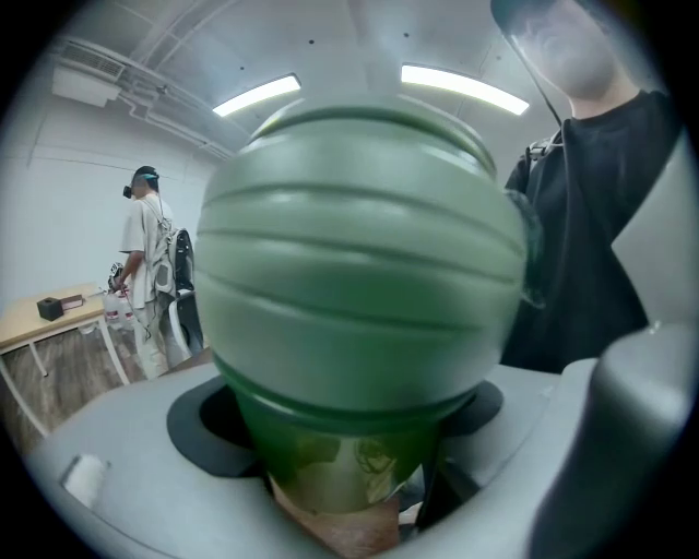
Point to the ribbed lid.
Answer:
[360,285]

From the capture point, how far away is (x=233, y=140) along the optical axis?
2440 mm

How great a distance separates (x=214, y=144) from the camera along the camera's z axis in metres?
1.906
